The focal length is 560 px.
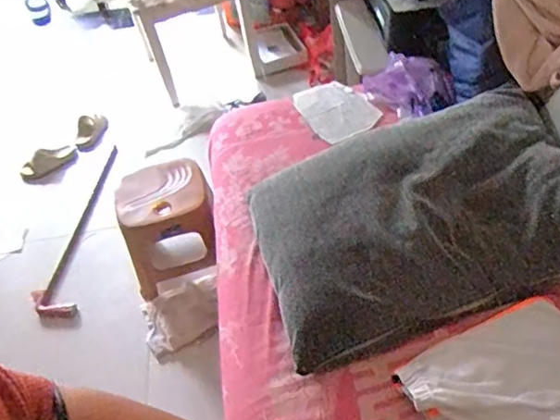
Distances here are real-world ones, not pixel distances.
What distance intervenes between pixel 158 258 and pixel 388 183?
71.0cm

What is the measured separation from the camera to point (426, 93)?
1359mm

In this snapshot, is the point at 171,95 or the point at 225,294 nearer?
the point at 225,294

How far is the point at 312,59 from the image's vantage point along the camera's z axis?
6.966 feet

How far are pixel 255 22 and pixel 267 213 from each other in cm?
131.8

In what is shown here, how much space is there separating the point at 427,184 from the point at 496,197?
0.131 metres

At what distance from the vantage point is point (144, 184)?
149.3cm

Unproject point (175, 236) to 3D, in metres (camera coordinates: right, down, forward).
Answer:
(-0.271, 0.070, 1.487)

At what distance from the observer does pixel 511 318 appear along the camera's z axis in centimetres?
91.8

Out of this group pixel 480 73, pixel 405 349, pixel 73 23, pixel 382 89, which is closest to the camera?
pixel 405 349

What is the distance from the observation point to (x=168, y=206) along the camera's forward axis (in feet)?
4.888

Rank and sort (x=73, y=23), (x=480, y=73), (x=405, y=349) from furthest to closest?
(x=73, y=23) → (x=480, y=73) → (x=405, y=349)

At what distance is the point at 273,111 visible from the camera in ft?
4.645

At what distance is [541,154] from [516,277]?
0.245 m

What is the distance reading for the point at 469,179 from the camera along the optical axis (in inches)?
41.01

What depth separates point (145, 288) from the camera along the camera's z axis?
1.559 m

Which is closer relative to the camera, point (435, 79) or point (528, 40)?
point (528, 40)

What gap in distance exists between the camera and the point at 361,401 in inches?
36.22

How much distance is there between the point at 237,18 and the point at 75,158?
834 millimetres

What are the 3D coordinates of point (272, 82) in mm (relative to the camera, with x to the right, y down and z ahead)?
(-25, -488, 2184)

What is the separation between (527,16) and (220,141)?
2.488ft

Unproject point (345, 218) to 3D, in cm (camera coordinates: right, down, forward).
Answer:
(12.1, 1.6, 101.8)

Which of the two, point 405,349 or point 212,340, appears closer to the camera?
point 405,349
